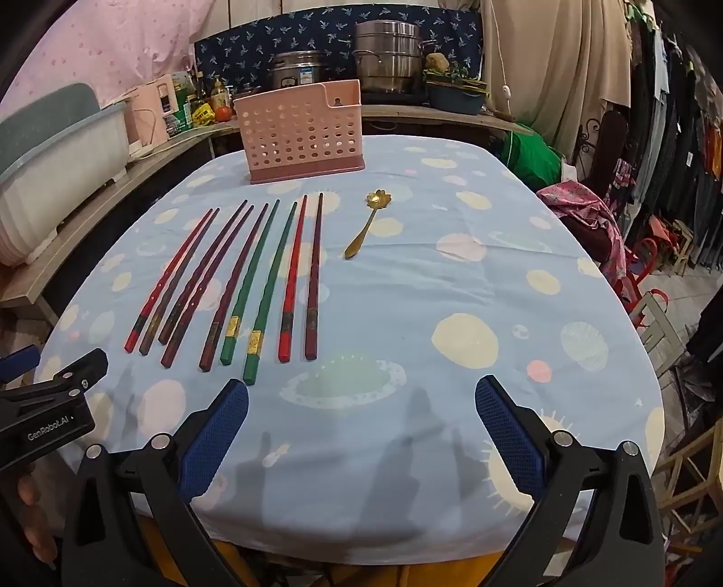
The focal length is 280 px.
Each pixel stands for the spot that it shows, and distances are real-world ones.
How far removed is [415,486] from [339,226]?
24.6 cm

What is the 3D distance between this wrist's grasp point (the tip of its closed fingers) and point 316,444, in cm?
5.0

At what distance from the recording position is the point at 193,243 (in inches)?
11.24

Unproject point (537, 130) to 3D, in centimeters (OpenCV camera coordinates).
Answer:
(93.8, -93.5, 108.1)

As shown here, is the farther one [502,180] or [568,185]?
[568,185]

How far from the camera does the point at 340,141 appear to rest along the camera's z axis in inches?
14.38

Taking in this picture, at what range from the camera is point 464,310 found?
200mm

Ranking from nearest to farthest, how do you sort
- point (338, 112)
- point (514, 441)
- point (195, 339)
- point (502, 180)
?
point (514, 441) → point (195, 339) → point (338, 112) → point (502, 180)

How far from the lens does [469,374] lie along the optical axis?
16.4 cm

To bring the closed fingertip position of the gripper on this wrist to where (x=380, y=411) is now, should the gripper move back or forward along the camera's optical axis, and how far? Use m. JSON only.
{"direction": "forward", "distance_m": 0.023}

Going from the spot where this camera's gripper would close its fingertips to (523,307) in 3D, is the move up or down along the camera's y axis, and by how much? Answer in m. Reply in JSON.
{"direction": "up", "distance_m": 0.034}

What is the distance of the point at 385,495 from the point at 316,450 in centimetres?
4.4

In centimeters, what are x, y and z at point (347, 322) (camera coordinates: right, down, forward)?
(-1.1, 1.3, 19.8)

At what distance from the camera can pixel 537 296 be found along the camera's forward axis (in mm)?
206

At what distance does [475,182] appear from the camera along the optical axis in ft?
1.20

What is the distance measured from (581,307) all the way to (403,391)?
0.18 metres

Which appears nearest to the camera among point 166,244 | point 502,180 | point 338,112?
point 166,244

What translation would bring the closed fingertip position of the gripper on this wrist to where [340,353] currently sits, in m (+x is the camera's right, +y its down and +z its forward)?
(-0.016, -0.004, 0.051)

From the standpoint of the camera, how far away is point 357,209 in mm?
308

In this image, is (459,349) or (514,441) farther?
(459,349)

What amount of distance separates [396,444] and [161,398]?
16.3 cm

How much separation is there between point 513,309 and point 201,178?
586 mm

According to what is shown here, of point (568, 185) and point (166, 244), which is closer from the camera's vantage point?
point (166, 244)

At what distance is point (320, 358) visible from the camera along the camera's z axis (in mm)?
178

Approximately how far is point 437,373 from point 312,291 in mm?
114

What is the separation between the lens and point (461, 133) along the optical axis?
850 millimetres

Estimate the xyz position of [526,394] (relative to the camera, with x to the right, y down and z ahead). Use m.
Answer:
(0.103, 0.058, 0.150)
